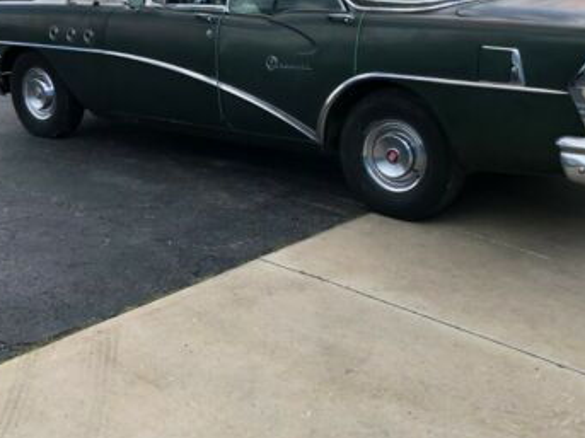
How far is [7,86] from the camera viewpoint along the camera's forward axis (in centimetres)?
703

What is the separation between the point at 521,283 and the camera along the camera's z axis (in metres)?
4.38

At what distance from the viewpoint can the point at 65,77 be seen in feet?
21.4

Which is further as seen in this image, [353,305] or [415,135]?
[415,135]

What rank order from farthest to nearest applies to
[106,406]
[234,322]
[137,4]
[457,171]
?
1. [137,4]
2. [457,171]
3. [234,322]
4. [106,406]

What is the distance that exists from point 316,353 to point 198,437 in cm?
73

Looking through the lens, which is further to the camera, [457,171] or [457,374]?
[457,171]

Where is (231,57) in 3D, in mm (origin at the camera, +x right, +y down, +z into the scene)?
(-377, -995, 5479)

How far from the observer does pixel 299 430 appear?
318cm

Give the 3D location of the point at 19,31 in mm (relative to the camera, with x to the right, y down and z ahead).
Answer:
(-2065, -1417, 6656)

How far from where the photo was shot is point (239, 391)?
3.42 metres

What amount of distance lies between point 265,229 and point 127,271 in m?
0.93

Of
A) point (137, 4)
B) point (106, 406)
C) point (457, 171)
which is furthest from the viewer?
point (137, 4)

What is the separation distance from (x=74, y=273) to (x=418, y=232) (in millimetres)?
1857

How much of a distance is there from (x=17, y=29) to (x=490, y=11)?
368 centimetres

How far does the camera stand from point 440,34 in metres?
4.61

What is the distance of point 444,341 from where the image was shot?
3806 mm

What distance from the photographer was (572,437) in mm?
3163

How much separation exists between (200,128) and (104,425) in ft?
9.88

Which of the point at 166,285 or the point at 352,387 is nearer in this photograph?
the point at 352,387

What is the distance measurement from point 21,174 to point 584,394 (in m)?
4.01

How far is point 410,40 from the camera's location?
4.71 metres

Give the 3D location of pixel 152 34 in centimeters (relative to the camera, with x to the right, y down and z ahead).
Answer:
(-93, -122, 587)
